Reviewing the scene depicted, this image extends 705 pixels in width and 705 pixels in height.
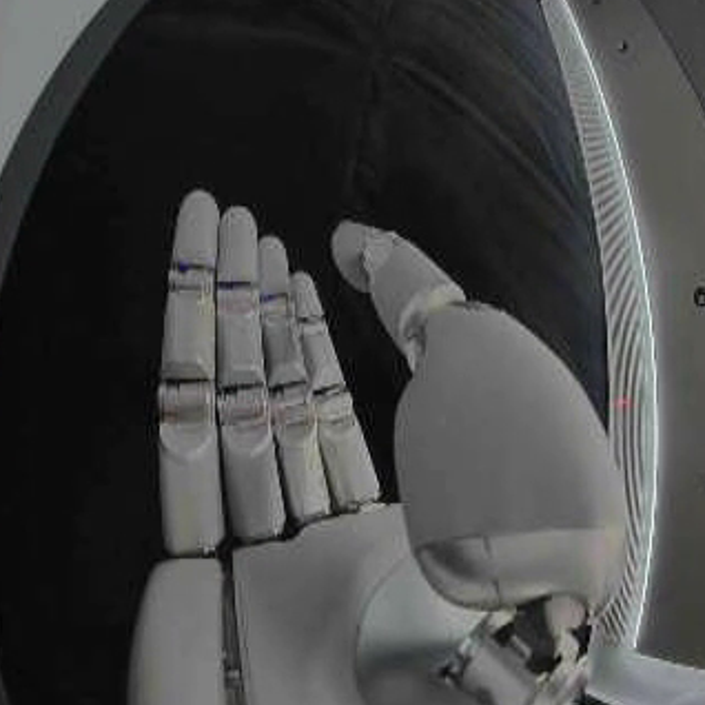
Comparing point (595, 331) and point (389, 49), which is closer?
point (389, 49)

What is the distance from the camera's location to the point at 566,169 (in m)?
0.958

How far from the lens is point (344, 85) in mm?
626

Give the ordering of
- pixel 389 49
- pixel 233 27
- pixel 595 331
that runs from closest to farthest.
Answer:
1. pixel 233 27
2. pixel 389 49
3. pixel 595 331

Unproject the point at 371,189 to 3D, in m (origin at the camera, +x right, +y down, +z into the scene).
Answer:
(0.038, -0.290, 0.627)

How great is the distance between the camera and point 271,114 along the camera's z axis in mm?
553

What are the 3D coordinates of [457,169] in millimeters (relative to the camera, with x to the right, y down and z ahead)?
(283, -403, 726)

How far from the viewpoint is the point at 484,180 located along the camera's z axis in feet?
2.498

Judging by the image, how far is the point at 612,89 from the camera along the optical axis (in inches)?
38.40

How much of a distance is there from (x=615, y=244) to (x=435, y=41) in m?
1.000

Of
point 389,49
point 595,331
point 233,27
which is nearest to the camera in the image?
point 233,27

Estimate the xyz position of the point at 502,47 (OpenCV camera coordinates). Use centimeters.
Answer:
(62.3, -106.4, 92.5)

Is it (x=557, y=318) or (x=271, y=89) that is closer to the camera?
(x=271, y=89)

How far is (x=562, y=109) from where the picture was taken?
1.041m

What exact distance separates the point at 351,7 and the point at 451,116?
41.1 cm

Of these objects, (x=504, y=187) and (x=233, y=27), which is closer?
(x=233, y=27)

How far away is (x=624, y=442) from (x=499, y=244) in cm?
82.8

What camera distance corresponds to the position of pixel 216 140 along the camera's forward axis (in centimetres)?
50.6

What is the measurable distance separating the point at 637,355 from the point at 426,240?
1008 mm

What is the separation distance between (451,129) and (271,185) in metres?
0.543

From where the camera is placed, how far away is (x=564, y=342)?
0.820 metres

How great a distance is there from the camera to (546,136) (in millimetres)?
934

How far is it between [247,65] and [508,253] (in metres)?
0.788
